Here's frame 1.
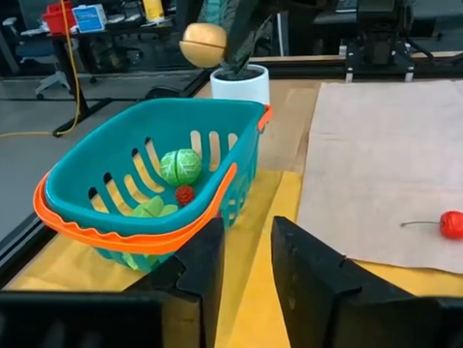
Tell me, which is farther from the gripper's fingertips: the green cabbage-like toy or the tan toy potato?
green cabbage-like toy
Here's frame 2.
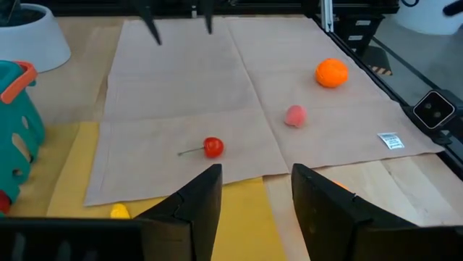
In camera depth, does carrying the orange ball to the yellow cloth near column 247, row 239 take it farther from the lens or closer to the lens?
closer
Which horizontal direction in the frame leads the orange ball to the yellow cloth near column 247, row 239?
left
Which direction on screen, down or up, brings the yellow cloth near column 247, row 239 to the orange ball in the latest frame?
up
